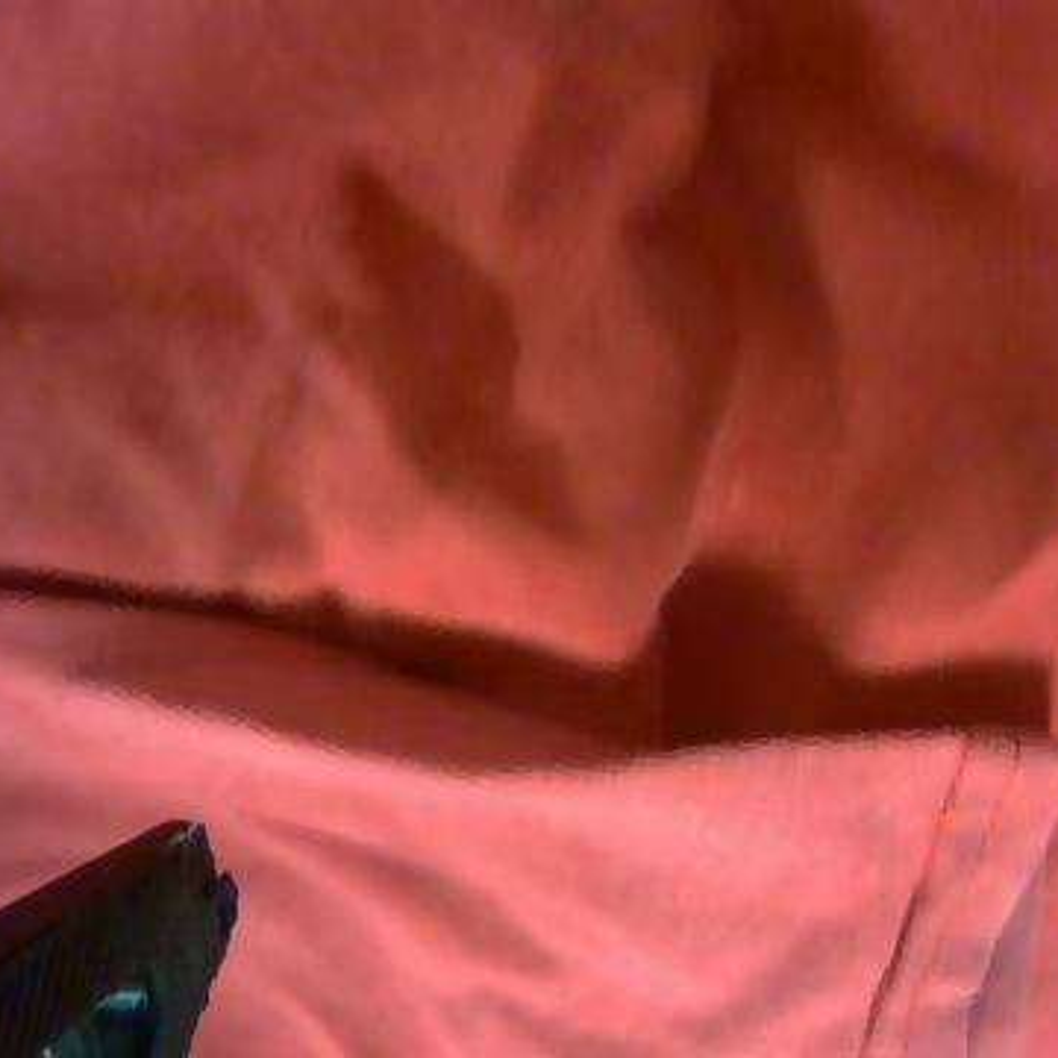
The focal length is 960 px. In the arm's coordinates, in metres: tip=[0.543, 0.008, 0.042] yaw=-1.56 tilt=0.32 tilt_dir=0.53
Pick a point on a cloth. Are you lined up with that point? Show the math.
Cloth: pixel (442, 401)
Going straight down, the gripper lands at: (701, 762)
Offset right in the picture ~ -0.036 m
Offset up in the picture ~ 0.045 m
Picture right, in the arm's axes = (cos(yaw), sin(yaw)) = (cos(-1.56), sin(-1.56)) = (0.011, -1.000)
Picture up, in the arm's axes = (-sin(yaw), cos(yaw)) = (1.000, 0.011)
Move = offset right * picture right + offset up * picture up = -0.036 * (0.011, -1.000) + 0.045 * (1.000, 0.011) = (0.045, 0.036) m
Goal = tip + move = (0.543, 0.008) + (0.045, 0.036) = (0.588, 0.044) m
Length of the move = sqrt(0.045**2 + 0.036**2) = 0.058 m
Lined up (within 0.02 m)? 0.058 >= 0.02, so no
